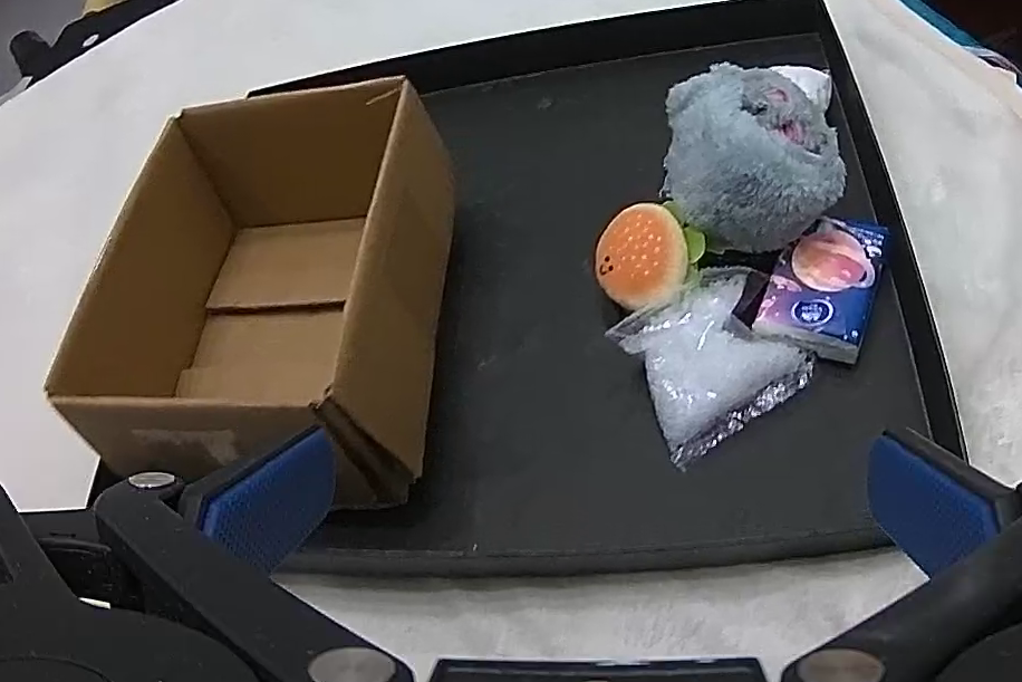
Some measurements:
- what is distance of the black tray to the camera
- roughly 33.7 centimetres
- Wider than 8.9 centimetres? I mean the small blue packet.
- no
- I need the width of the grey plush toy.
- roughly 7.6 centimetres
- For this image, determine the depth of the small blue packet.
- roughly 34.9 centimetres
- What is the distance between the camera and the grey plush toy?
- roughly 33.4 centimetres
